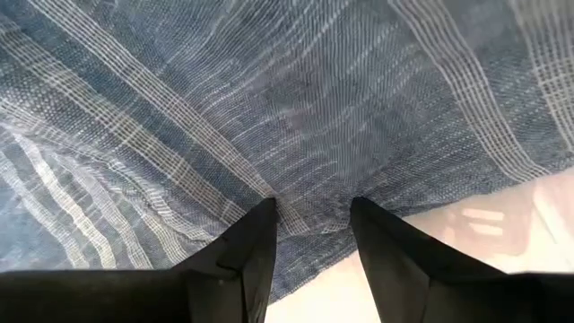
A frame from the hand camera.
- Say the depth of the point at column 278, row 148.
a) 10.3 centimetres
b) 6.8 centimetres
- a
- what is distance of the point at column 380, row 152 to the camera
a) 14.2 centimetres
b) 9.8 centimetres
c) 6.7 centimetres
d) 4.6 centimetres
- b
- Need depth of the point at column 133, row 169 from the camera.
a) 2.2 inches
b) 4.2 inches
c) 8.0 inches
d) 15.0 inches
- b
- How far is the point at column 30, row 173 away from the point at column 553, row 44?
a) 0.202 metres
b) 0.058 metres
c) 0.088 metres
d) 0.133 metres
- a
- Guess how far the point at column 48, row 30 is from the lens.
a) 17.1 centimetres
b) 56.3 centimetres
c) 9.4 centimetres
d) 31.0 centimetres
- c
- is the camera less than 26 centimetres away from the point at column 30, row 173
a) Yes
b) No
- a
